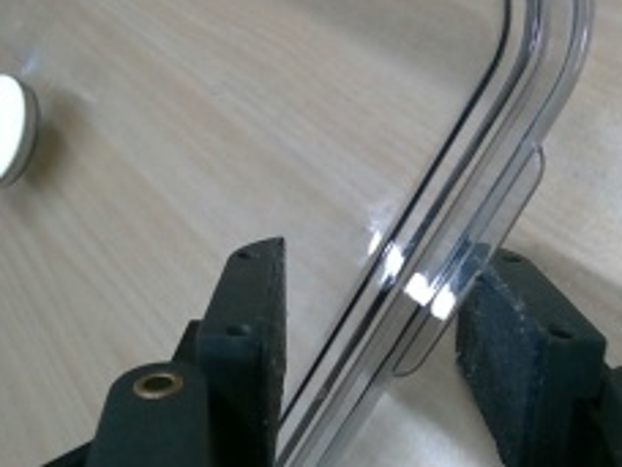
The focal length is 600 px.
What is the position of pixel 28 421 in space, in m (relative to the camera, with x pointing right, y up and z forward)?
(-0.081, -0.054, 0.169)

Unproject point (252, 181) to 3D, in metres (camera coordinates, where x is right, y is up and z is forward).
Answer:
(-0.014, 0.013, 0.147)

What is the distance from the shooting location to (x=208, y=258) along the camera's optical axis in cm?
14.8

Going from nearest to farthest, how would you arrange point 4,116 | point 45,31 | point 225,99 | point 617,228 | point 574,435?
point 574,435
point 617,228
point 225,99
point 4,116
point 45,31

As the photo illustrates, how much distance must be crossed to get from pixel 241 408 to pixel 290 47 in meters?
0.10

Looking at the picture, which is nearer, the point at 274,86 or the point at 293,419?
the point at 293,419

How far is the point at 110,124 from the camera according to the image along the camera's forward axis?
0.18 meters

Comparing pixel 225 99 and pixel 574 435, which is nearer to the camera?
pixel 574 435

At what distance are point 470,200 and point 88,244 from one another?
12.0cm

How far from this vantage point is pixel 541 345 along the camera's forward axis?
0.07 m

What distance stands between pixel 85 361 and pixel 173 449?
0.11 meters

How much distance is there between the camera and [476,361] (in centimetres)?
8.7

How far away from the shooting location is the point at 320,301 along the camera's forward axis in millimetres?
123

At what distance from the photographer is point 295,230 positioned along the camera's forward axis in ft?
0.45

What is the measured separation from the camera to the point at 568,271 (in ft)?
0.34

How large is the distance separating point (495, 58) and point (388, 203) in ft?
0.10

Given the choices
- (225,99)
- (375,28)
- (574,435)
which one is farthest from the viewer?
(225,99)

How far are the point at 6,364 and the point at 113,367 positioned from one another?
4.9 centimetres

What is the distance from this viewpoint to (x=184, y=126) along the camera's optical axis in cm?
16.5

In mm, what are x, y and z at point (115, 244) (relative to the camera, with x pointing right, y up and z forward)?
(-55, -3, 169)

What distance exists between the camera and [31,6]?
22.8 cm

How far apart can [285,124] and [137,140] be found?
2.06 inches

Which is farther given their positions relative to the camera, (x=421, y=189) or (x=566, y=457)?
(x=421, y=189)
